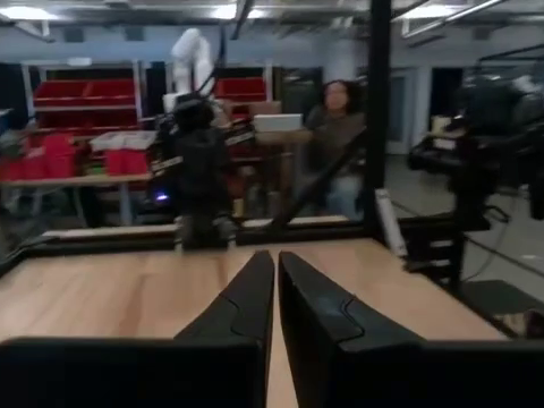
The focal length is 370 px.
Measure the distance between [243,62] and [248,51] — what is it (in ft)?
0.48

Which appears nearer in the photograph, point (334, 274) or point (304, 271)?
point (304, 271)

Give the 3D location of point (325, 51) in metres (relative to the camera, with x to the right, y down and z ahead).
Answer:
(0.632, -1.811, 4.414)

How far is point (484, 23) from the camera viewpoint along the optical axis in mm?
4352

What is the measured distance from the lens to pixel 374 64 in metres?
0.73

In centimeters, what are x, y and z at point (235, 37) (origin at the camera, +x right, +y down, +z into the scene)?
(-42.8, -190.3, 419.5)

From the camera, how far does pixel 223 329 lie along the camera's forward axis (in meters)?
0.06

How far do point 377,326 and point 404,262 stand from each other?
671 mm

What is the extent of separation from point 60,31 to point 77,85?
25.35 inches

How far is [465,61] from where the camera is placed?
4.42m

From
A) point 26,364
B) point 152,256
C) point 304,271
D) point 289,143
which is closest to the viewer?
point 26,364

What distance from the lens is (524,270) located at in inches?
109.56

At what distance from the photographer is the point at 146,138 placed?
7.548 ft

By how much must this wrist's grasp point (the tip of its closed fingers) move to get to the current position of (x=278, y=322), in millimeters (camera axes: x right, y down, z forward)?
(5, 137, 377)

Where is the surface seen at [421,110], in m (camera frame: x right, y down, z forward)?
(1.755, -1.106, 4.458)

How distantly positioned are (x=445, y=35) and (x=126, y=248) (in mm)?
4709

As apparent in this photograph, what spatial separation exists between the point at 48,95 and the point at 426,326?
4.59 m

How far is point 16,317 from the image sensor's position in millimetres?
490

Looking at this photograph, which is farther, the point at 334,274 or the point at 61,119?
the point at 61,119

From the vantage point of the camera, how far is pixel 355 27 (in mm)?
4386

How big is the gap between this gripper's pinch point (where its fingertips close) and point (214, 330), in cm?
5.1

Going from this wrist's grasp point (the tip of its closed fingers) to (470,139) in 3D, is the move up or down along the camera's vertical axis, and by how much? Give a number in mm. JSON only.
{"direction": "up", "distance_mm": 155}

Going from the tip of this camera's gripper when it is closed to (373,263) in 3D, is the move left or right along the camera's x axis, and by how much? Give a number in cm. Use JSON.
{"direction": "right", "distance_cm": 18.2}

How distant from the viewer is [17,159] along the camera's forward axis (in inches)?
83.53

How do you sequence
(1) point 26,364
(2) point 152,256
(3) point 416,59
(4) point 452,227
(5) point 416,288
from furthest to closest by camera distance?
(3) point 416,59 > (4) point 452,227 > (2) point 152,256 > (5) point 416,288 > (1) point 26,364

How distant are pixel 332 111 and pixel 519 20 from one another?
335.1cm

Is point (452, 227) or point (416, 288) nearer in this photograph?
point (416, 288)
